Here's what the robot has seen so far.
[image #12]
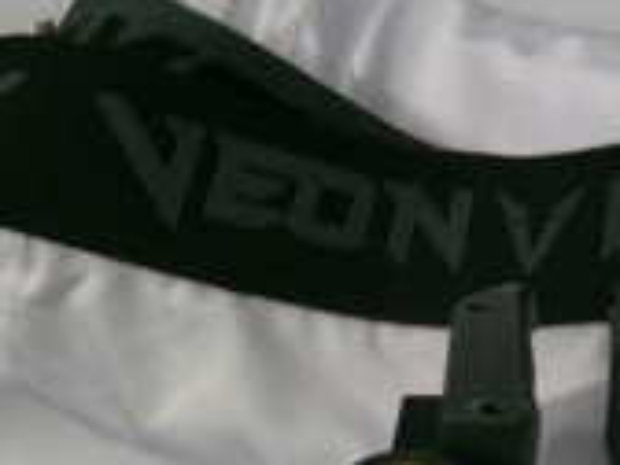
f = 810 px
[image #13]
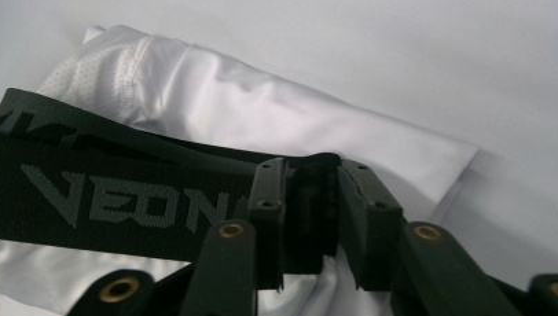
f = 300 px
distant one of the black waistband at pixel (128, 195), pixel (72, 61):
pixel (72, 61)
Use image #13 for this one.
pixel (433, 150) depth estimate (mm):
104
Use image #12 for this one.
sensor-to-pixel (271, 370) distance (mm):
157
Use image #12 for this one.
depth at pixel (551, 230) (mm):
146
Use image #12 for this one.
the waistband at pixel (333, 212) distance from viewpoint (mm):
167
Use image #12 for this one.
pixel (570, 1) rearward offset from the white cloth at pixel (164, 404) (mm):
33
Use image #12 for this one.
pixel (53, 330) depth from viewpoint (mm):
171
